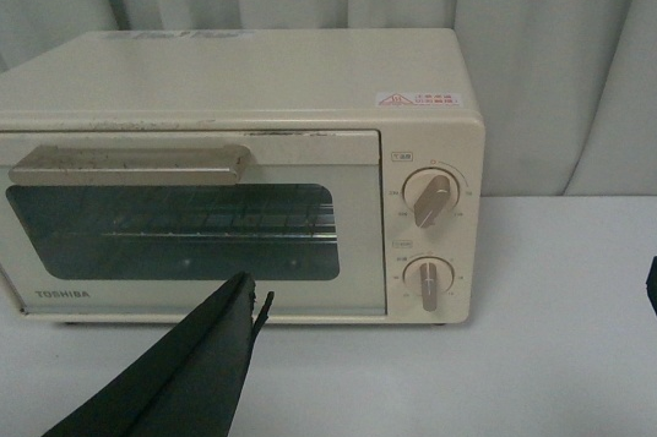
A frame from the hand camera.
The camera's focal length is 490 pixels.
> What would a ruler say the handle @ (129, 162) is, lengthwise? Use a full sentence.
The overall length of the handle @ (129, 162) works out to 0.133 metres.
